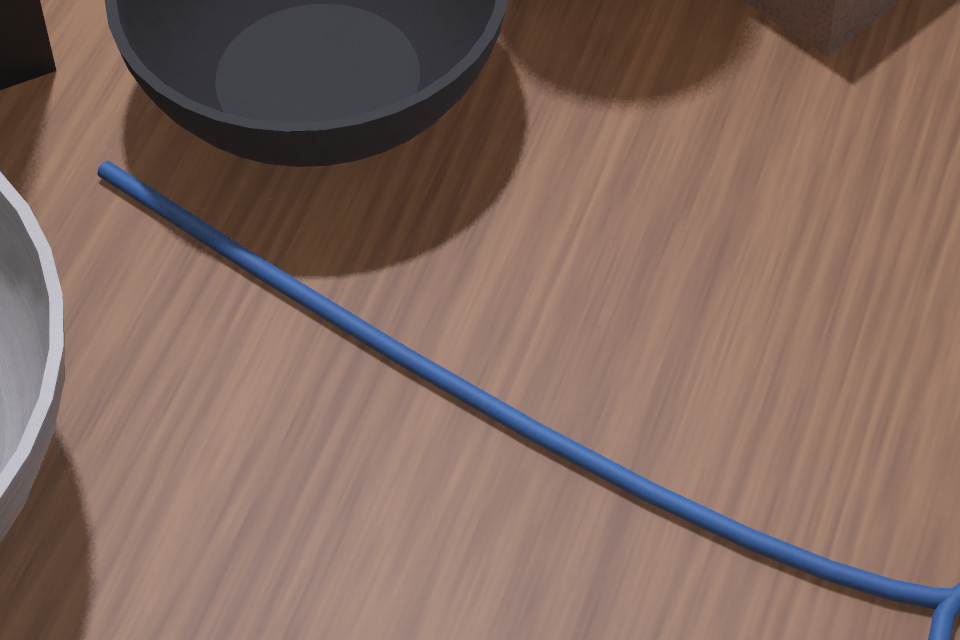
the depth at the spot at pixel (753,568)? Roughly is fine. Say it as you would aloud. Five hundred thirty-nine millimetres.
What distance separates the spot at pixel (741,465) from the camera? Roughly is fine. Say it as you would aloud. Five hundred fifty-six millimetres.
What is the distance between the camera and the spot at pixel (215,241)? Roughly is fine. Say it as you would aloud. Five hundred ninety-seven millimetres.
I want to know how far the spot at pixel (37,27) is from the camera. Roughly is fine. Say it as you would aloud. Six hundred twenty-seven millimetres.
